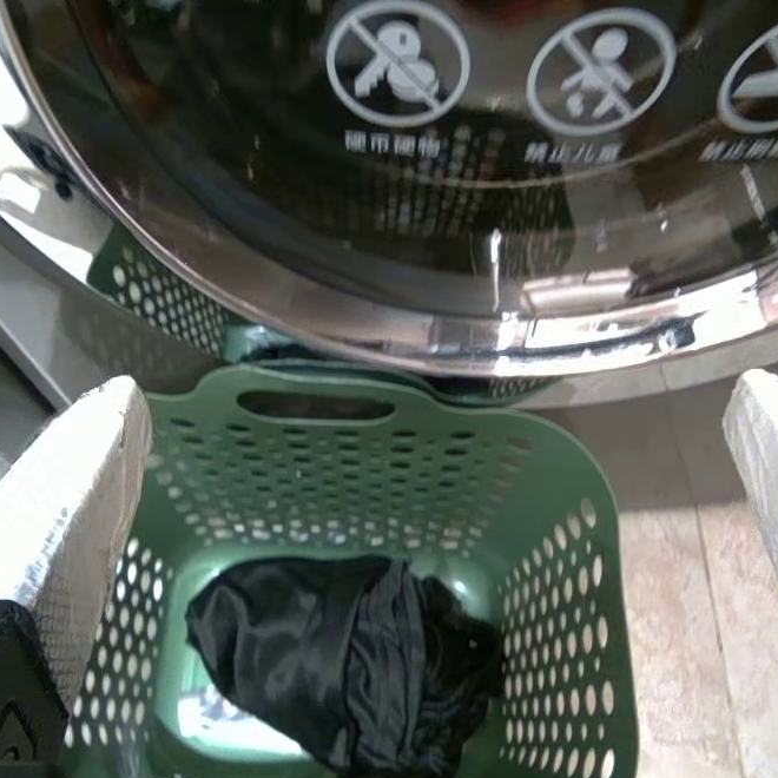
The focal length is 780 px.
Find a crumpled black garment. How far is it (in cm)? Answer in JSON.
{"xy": [344, 660], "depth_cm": 62.1}
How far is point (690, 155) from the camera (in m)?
0.322
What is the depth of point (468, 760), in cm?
66.0
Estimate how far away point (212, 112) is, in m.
0.299
